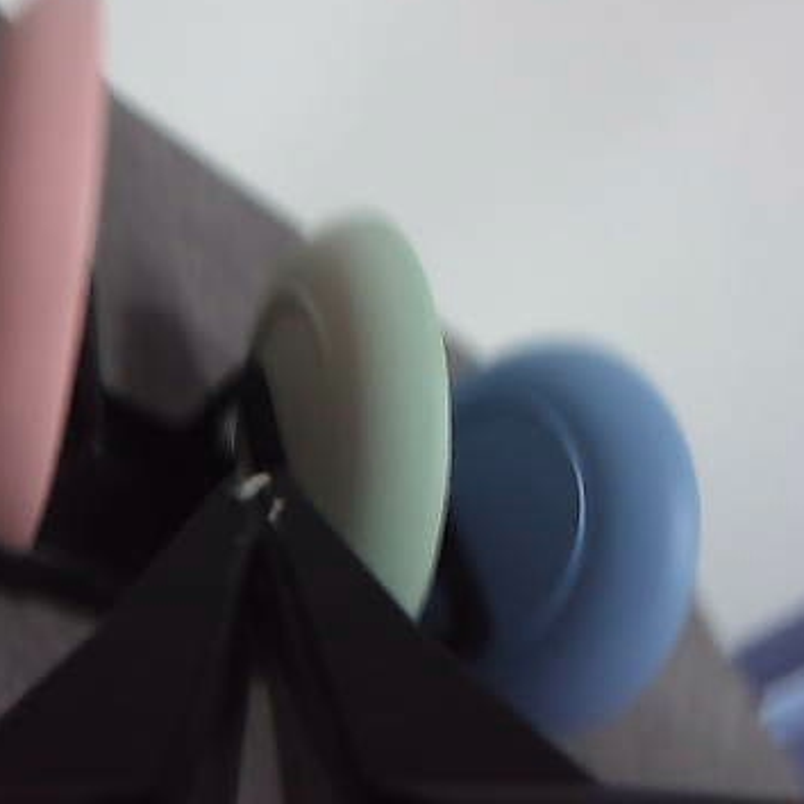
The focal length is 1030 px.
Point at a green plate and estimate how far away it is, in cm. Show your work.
Location: (348, 337)
Edges: (315, 238), (426, 589)
Size in the image = √((426 − 315)² + (589 − 238)²) = 368 px
True size ≈ 14.7 cm
Distance from the camera = focal length × true size ÷ size in the image = 1030 × 14.7 ÷ 368 = 41.1 cm
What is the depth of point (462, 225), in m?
0.945
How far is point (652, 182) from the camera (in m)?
0.936
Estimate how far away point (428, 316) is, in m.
0.373
